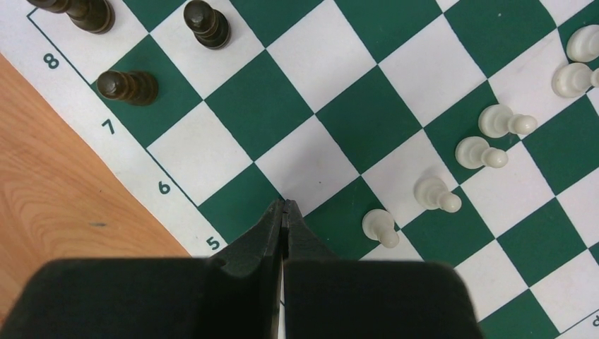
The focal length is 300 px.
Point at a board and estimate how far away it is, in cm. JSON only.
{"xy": [318, 114], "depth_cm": 14.3}
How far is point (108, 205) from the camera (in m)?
0.15
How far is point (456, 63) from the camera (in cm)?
14.0
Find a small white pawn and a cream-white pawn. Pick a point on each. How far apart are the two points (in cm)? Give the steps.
Small white pawn: at (500, 121), depth: about 13.9 cm
Cream-white pawn: at (575, 78), depth: about 13.9 cm
Difference across the image: about 3.9 cm
Depth difference = 13.9 - 13.9 = 0.0 cm
Straight-line distance = sqrt(difference across the image^2 + depth difference^2) = sqrt(3.9^2 + 0.0^2) = 3.9 cm
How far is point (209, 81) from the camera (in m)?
0.14
